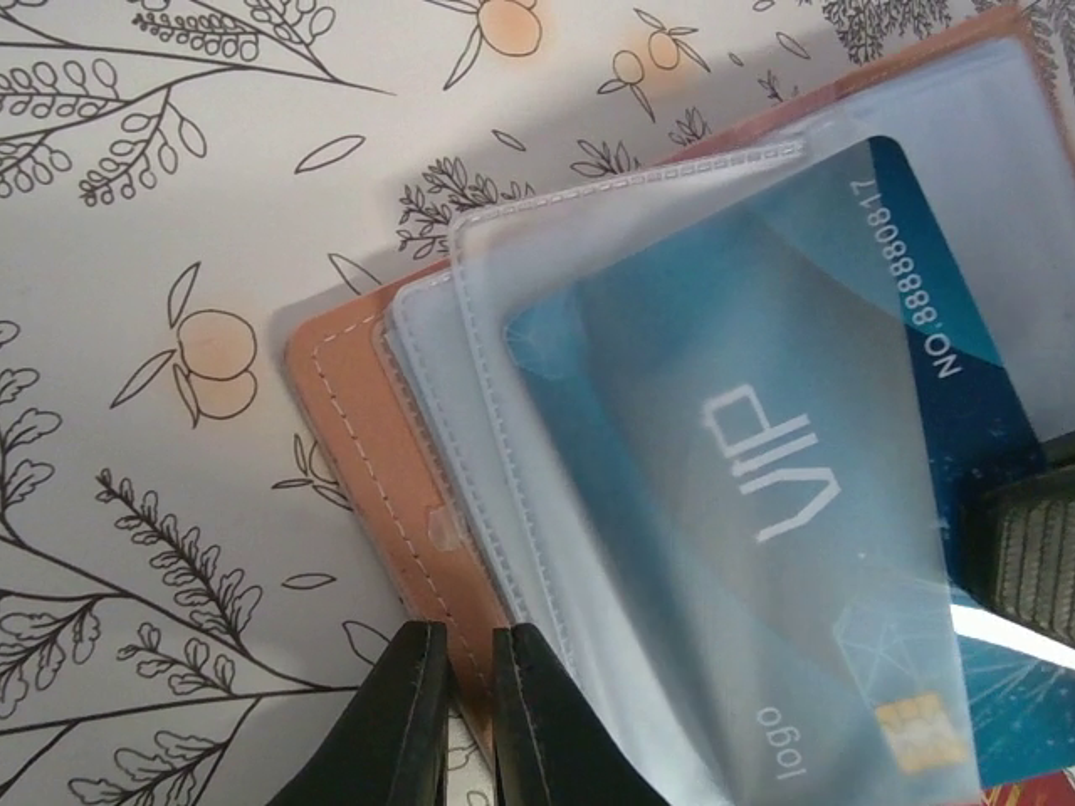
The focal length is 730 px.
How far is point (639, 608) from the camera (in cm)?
9.9
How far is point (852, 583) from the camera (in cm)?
9.6
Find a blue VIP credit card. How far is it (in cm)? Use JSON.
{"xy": [770, 390], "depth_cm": 9.4}
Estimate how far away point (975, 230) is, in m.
0.101
